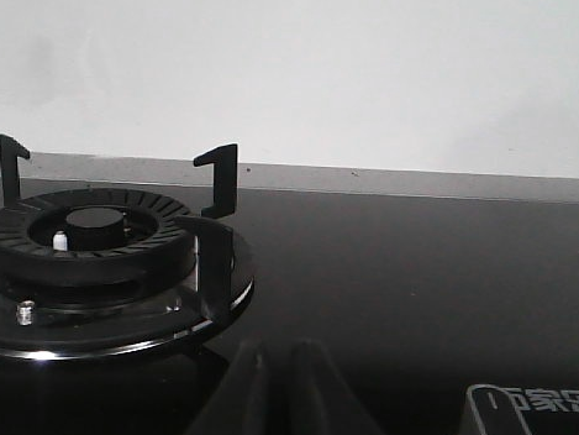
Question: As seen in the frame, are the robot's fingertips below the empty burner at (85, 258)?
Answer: Yes.

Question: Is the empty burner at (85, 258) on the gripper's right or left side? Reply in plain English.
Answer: In the photo, the empty burner at (85, 258) is found to the left of the gripper.

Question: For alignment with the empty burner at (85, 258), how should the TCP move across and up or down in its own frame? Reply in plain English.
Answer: To line the gripper up with the empty burner at (85, 258) in its own frame, it should move 9.2 cm left and 5.3 cm down.

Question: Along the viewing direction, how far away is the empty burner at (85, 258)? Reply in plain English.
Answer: The distance from the camera to the empty burner at (85, 258) comes out to 29.5 cm.

